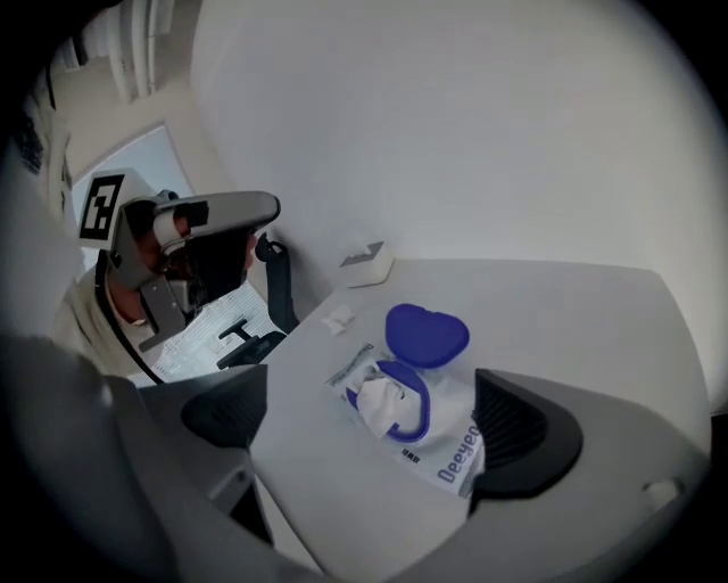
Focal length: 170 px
Estimate the distance from the camera to the wipe located at (381, 399). Reply in plain English.
Answer:
Maybe 6.4 in.
am i right that the surface at (402, 181) is further from camera than the surface at (465, 163)
Answer:
Yes.
How far is the surface at (350, 412) from me, looking through this camera? Reply in plain English.
Answer:
Looks like 6.9 in.
What's the distance to the surface at (496, 198) from the camera position? Reply in plain English.
Answer:
10.1 in.
